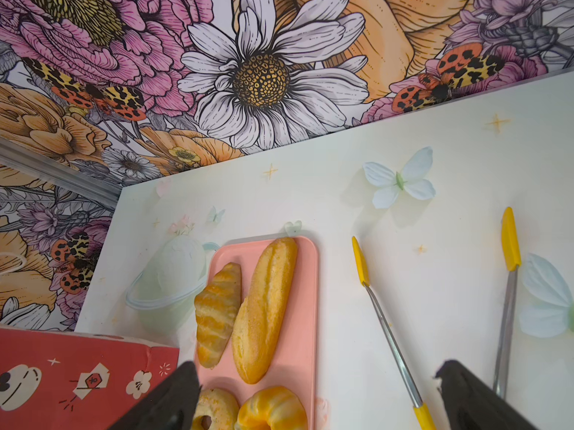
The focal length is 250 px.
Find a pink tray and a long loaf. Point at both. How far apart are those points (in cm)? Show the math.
Pink tray: at (292, 369), depth ~ 35.1 cm
Long loaf: at (260, 317), depth ~ 34.8 cm
Difference across the image ~ 8.3 cm
Depth difference = 35.1 - 34.8 = 0.3 cm
Straight-line distance = sqrt(difference across the image**2 + depth difference**2) = sqrt(8.3**2 + 0.3**2) = 8.3 cm
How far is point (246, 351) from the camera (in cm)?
34.4
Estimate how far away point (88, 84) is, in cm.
40.8
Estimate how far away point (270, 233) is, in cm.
45.2
